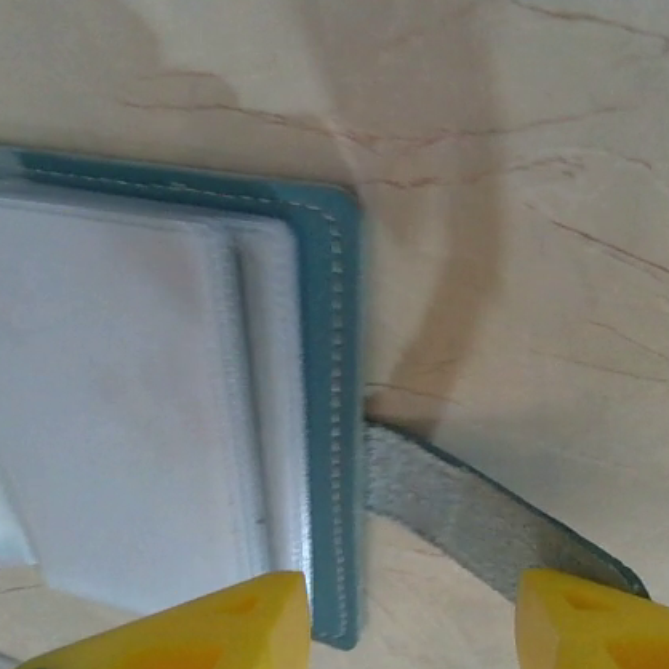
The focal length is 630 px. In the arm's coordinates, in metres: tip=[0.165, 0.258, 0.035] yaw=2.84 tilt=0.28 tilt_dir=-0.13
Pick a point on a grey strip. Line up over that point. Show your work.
Grey strip: at (448, 503)
Going straight down, the gripper lands at: (444, 505)
Offset right in the picture ≈ 0.001 m
Offset up in the picture ≈ 0.000 m
Picture right, in the arm's axes = (cos(yaw), sin(yaw)) = (cos(2.84), sin(2.84)) = (-0.955, 0.297)
Picture up, in the arm's axes = (-sin(yaw), cos(yaw)) = (-0.297, -0.955)
Move = offset right × picture right + offset up × picture up = 0.001 × (-0.955, 0.297) + 0.000 × (-0.297, -0.955) = (-0.001, 0.000) m
Target = tip + move = (0.165, 0.258) + (-0.001, 0.000) = (0.164, 0.258) m
Length of the move = √((-0.001)² + 0.000²) = 0.001 m
Already lined up (within 0.02 m)? 0.001 < 0.02, so yes
